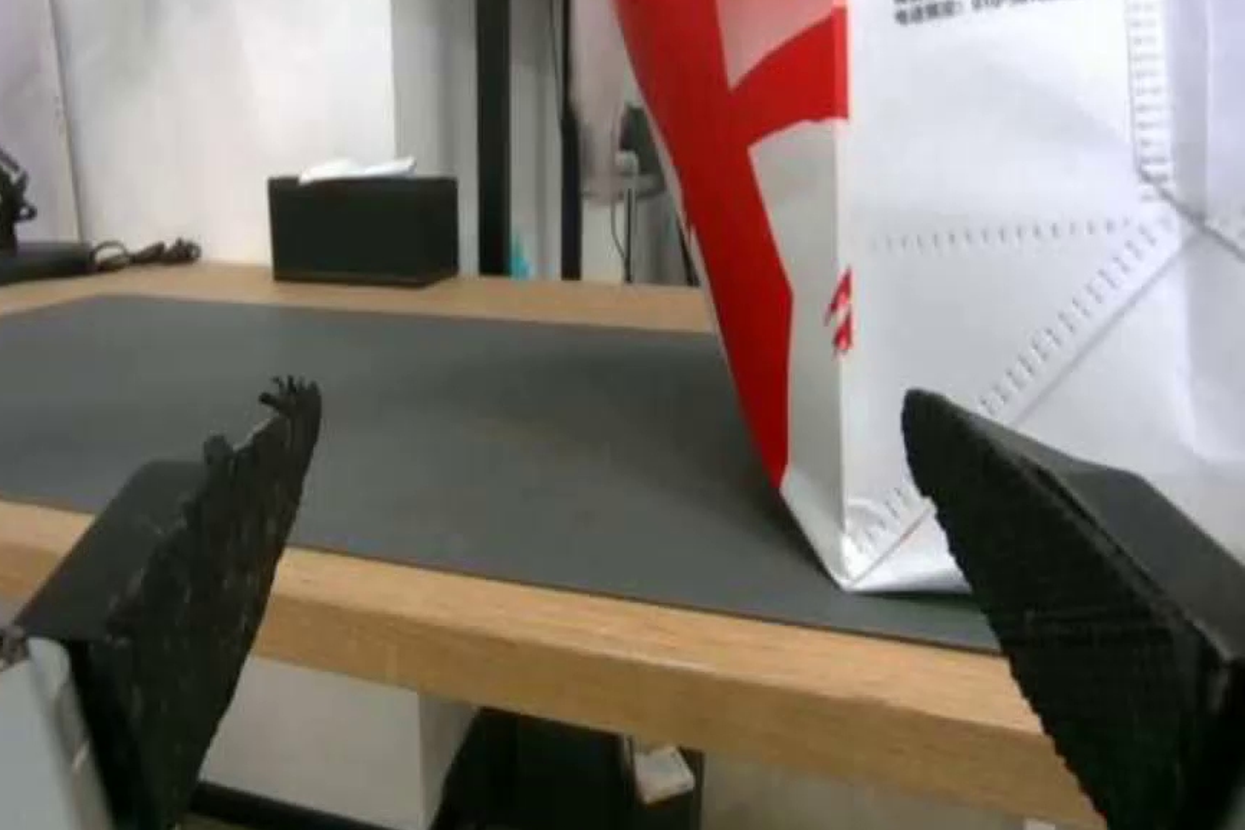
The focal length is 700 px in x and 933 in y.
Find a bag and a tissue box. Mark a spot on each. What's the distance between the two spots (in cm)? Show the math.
Bag: at (951, 110), depth ≈ 23.8 cm
Tissue box: at (347, 229), depth ≈ 83.3 cm
Offset across the image ≈ 39.7 cm
Depth offset = 83.3 − 23.8 = 59.5 cm
Straight-line distance = √(offset across the image² + depth offset²) = √(39.7² + 59.5²) = 71.5 cm
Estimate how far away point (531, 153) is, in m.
1.463
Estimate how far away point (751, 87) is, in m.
0.274
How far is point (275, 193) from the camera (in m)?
0.839
